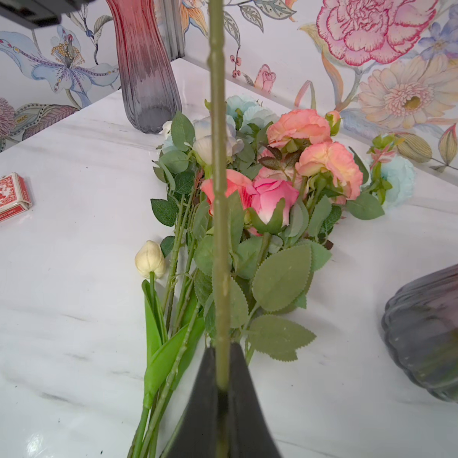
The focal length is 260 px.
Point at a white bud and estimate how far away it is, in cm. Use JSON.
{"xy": [149, 258], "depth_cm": 29.6}
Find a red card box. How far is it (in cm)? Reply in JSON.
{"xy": [1, 199], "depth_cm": 37.3}
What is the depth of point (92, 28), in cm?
52.7
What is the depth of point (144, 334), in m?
0.28
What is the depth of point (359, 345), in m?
0.27
